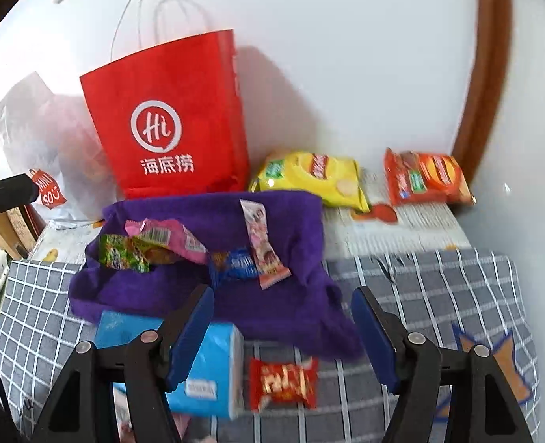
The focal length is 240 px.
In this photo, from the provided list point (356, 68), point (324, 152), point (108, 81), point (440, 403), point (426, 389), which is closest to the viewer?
point (426, 389)

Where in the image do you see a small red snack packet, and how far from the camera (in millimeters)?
(283, 382), 185 millimeters

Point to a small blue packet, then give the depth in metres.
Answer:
(239, 267), 0.286 metres

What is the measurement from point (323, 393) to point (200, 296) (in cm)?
18.2

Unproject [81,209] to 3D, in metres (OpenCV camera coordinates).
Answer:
(-0.362, -0.025, 0.355)

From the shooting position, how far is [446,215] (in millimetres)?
365

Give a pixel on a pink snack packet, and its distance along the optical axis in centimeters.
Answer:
(168, 240), 26.0 centimeters

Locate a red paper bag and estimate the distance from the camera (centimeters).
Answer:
(172, 123), 29.7 centimeters

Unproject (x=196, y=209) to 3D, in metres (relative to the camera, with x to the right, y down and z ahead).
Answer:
(-0.119, -0.019, 0.370)

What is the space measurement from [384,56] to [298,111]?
7.46 inches

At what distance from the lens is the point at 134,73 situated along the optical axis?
238mm

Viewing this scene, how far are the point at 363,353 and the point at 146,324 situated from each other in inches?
8.65

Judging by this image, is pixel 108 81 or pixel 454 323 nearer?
pixel 454 323

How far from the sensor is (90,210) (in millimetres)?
368

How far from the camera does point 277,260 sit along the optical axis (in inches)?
11.38

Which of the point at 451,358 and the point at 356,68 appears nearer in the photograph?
the point at 451,358

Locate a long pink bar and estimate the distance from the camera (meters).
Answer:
(265, 250), 0.294 meters

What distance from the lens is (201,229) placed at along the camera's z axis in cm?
35.5

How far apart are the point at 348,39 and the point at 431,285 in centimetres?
39.5

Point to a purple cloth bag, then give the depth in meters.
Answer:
(278, 305), 0.261 meters

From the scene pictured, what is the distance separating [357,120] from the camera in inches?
15.94

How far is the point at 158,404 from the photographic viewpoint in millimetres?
45

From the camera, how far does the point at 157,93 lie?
0.862ft
